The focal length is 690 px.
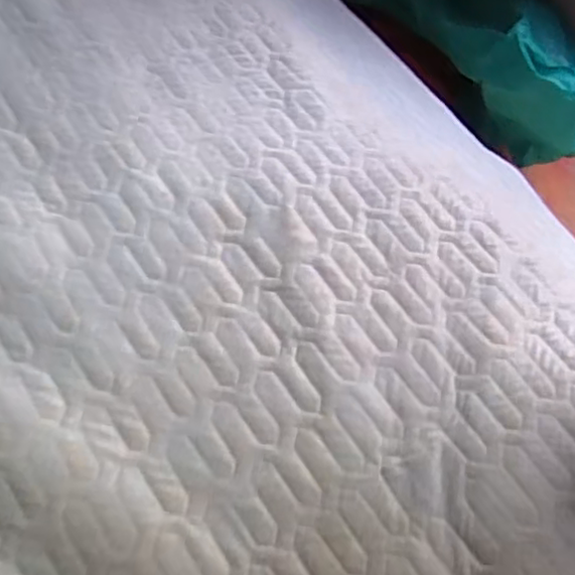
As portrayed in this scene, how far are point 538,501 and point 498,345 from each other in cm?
14.1

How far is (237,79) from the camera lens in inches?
32.67

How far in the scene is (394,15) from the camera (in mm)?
1059

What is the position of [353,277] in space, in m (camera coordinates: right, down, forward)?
(0.070, -0.012, 0.704)

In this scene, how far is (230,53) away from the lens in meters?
0.850

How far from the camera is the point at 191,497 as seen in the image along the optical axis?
0.642 m

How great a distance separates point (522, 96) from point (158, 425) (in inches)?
25.83

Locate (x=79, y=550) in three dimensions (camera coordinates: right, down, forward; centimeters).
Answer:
(-16.0, 20.5, 63.1)

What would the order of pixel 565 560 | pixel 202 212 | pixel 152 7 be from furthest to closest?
pixel 152 7 > pixel 202 212 > pixel 565 560

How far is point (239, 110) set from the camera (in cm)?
80.8

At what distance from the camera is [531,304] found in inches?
26.53

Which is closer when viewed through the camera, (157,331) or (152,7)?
(157,331)

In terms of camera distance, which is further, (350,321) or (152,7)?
(152,7)

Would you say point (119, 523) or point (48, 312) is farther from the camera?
point (48, 312)

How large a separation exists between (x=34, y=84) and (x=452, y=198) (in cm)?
50.1

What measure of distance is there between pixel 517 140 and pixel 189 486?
0.713 meters

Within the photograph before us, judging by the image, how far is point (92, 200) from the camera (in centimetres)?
76.4

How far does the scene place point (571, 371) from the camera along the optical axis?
64.3cm

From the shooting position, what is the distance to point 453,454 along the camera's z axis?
62.5cm

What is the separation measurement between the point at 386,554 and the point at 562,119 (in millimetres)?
663

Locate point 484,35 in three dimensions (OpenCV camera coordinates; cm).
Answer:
(29.9, -38.4, 97.2)

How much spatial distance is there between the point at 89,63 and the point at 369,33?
0.395 metres

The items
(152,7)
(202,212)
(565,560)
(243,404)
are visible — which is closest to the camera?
(565,560)
